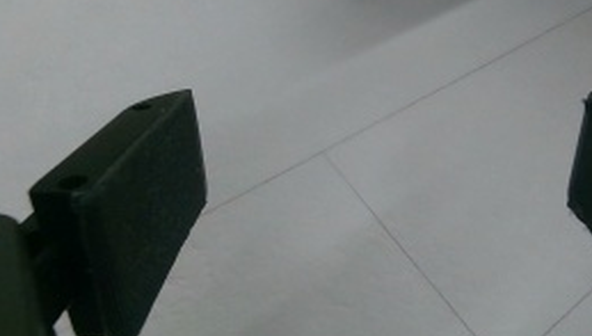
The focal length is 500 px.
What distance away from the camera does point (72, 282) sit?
0.078 m

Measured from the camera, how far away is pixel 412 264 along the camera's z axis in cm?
15.7

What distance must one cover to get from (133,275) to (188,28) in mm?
154

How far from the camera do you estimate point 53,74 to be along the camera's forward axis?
20.1 cm

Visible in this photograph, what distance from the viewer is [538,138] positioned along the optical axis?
0.610ft

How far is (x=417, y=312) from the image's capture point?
14.9 centimetres

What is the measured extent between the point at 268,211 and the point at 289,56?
74 mm

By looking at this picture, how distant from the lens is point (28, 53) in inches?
8.13

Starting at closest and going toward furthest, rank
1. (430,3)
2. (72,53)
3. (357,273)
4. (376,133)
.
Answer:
(357,273), (376,133), (72,53), (430,3)

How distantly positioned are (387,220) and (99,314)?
106 mm

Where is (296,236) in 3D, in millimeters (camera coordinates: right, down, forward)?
(0, 22, 163)

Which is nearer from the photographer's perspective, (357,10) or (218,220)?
(218,220)

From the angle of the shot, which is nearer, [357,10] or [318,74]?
[318,74]

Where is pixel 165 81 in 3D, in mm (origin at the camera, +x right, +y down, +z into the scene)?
(-50, -34, 200)

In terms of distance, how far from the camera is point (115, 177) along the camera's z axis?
77mm

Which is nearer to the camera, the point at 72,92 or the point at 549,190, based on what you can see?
the point at 549,190

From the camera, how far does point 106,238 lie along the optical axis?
76 millimetres

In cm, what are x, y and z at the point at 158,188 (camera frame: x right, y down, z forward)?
(-2.4, 0.4, 9.1)

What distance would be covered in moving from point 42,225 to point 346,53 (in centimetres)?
15.6

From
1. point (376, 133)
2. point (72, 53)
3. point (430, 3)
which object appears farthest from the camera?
point (430, 3)

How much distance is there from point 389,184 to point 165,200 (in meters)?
0.099

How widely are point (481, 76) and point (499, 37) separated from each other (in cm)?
2.9

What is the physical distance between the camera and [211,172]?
6.94 inches
